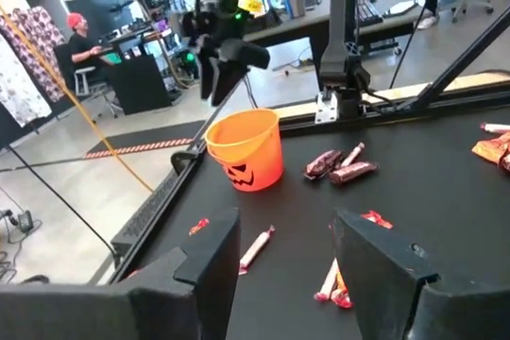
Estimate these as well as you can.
Operator: Where, right or left, would the brown-red candy bar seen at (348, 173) be in a top-bottom flipped copy of the picture?
Robot: Right.
Operator: If the gripper moved a little to the left in this view, would it get closer to the brown-red candy bar?
Robot: No.
